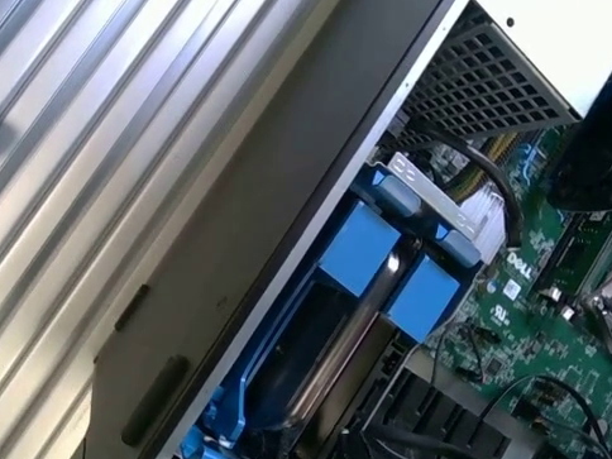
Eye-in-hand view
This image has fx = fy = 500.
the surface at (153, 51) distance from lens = 11.4 in
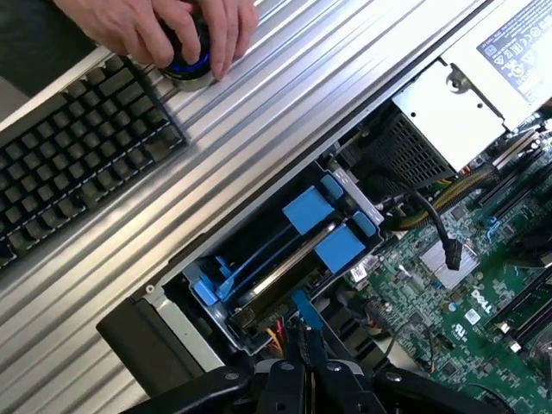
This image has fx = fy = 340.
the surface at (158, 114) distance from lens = 13.7 in
